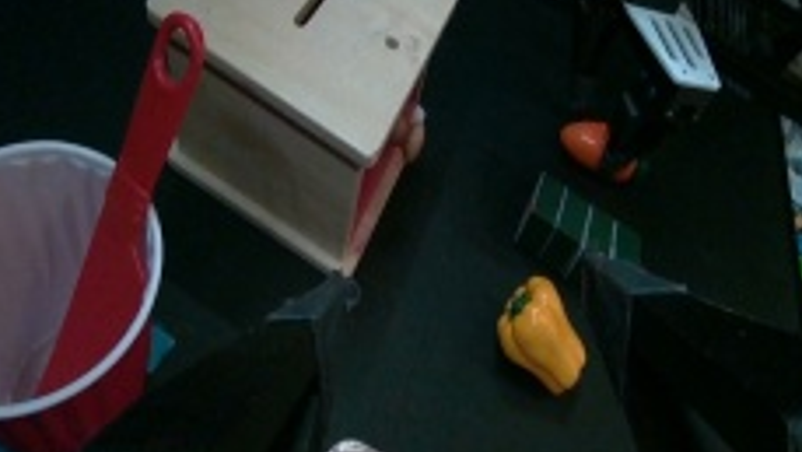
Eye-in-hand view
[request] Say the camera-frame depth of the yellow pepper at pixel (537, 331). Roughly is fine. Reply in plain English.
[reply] The yellow pepper at pixel (537, 331) lies at roughly 15 inches from the camera.
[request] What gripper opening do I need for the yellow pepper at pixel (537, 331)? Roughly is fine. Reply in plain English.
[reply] Edge to edge, the yellow pepper at pixel (537, 331) spans 2 inches.
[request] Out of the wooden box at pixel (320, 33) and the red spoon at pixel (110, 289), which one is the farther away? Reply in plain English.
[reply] Of the wooden box at pixel (320, 33) and the red spoon at pixel (110, 289), the one farther from the camera is the wooden box.
